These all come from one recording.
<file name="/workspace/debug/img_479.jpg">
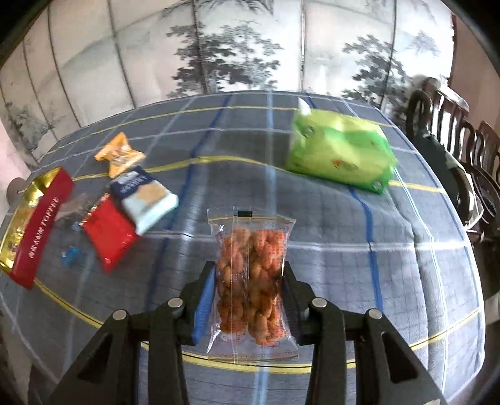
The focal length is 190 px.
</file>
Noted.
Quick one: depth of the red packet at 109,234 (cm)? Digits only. 17.4
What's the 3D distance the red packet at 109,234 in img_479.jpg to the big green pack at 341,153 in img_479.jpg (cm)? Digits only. 27.1
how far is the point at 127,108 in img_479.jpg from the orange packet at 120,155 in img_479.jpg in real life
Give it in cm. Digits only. 100.8
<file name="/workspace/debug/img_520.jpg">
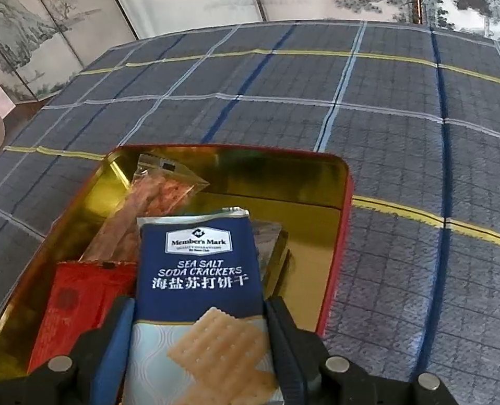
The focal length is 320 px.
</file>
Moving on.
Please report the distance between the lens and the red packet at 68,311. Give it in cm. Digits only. 15.4
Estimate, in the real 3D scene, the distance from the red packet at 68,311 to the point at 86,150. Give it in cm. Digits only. 24.0
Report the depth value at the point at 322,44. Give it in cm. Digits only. 36.7
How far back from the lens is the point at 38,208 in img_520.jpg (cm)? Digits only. 29.1
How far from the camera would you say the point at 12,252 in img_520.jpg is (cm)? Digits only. 25.7
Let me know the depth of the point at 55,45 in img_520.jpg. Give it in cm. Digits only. 123.6
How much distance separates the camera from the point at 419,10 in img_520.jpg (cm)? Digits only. 65.9
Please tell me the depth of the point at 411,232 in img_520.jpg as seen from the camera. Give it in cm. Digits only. 18.1
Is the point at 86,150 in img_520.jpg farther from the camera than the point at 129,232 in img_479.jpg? yes
